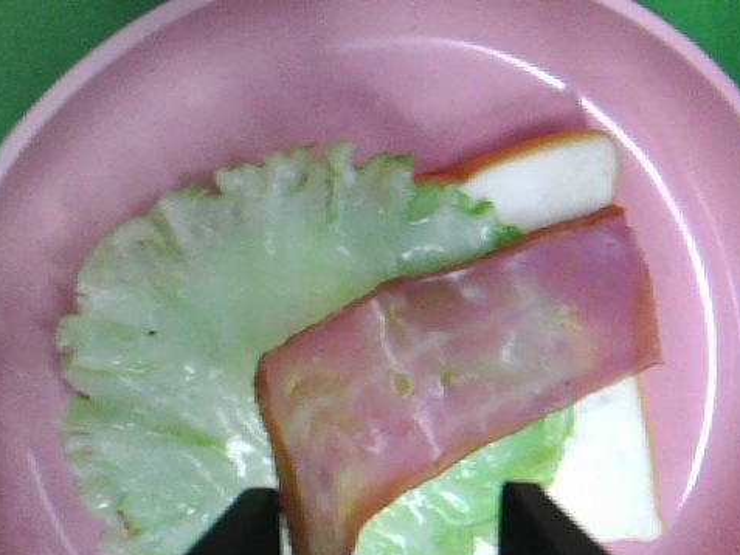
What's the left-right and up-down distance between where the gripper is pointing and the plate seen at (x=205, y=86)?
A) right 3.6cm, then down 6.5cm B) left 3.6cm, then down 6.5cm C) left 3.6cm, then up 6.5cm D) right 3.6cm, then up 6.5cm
C

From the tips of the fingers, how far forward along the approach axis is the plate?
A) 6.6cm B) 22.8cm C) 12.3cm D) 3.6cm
A

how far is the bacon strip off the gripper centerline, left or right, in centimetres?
Right 1.4cm.

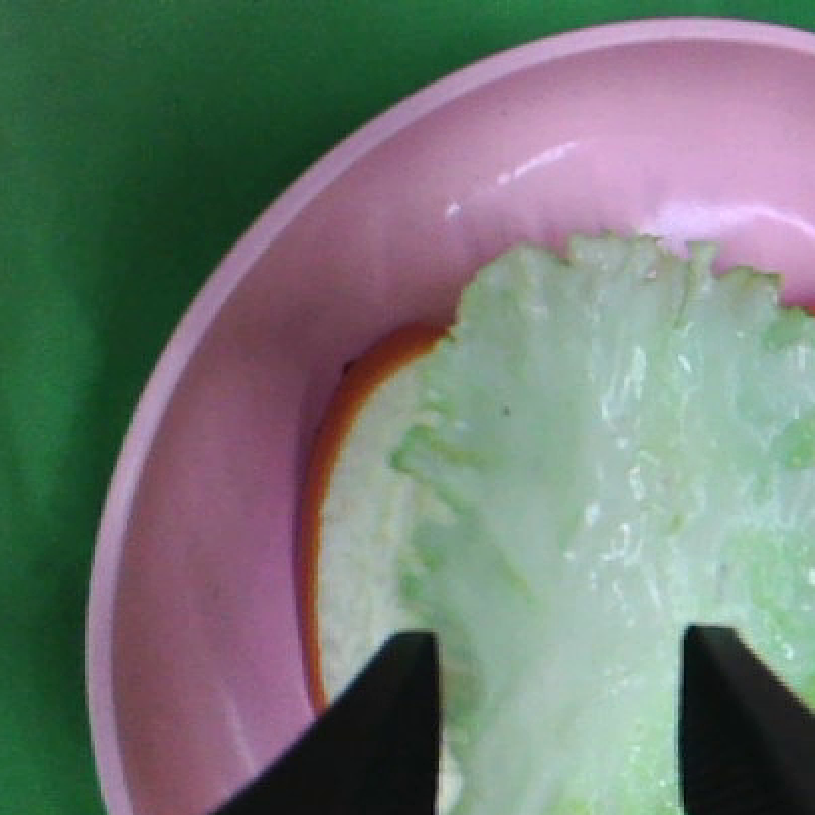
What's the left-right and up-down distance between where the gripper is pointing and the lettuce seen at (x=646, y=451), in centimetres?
Right 1.7cm, then up 1.0cm.

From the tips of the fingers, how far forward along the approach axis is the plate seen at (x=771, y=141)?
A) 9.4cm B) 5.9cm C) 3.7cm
A

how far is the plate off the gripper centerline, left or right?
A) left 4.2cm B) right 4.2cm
B

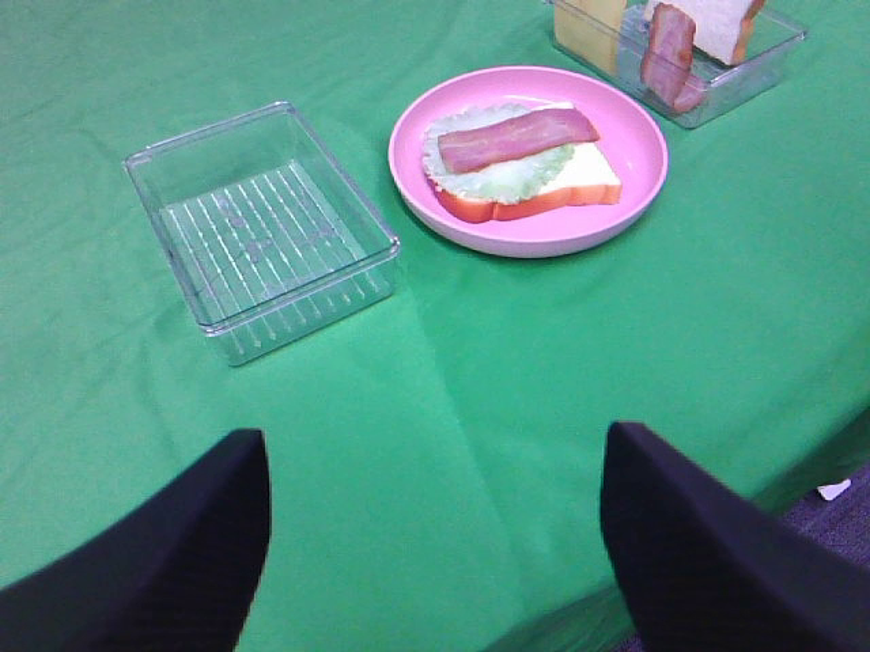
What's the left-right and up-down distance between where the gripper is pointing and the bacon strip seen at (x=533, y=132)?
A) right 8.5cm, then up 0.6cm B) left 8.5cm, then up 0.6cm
A

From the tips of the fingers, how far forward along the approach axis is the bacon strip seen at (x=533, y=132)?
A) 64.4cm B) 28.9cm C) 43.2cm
C

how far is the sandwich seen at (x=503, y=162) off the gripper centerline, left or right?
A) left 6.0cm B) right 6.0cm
B

